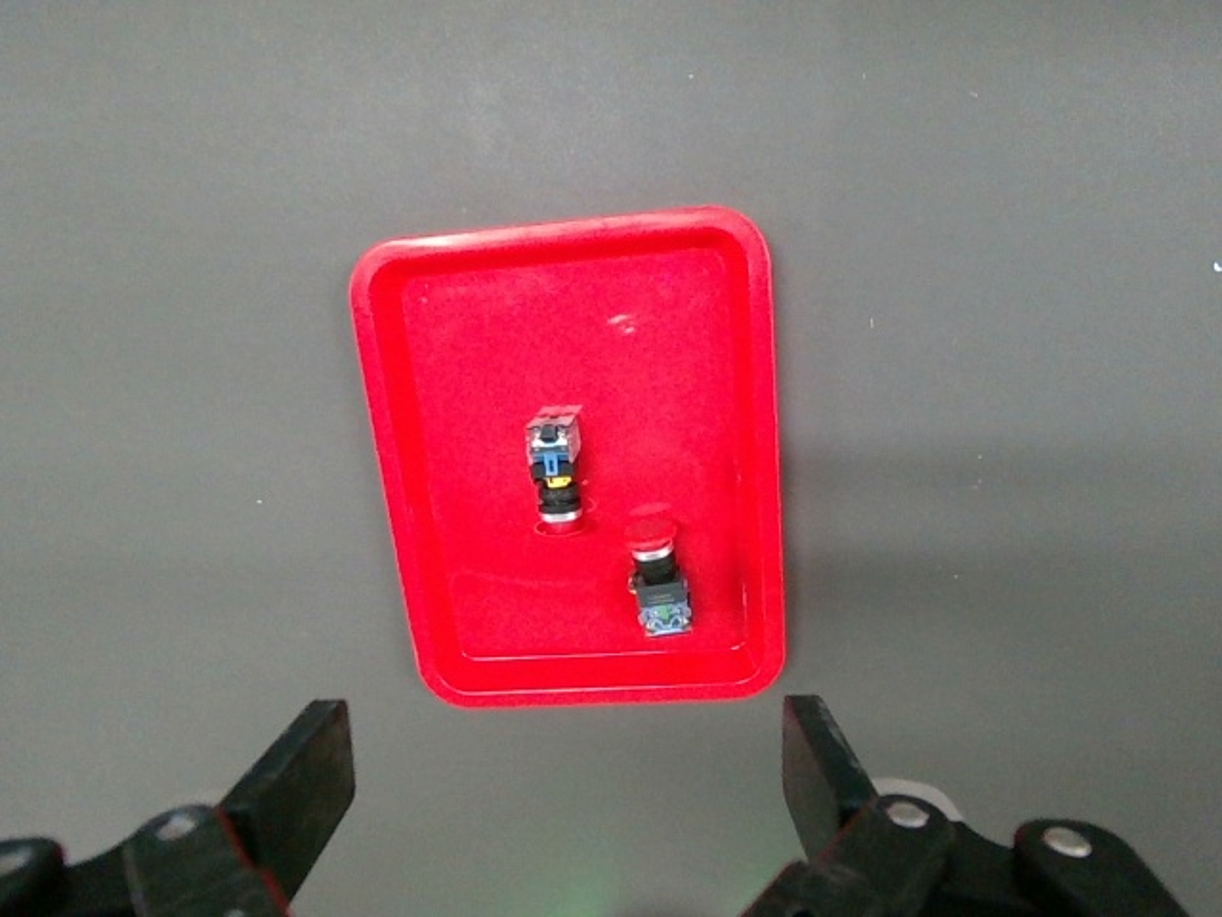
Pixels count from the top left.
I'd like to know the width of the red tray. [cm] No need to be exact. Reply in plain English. roughly 26 cm
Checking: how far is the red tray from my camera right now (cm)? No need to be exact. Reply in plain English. Somewhere near 49 cm.
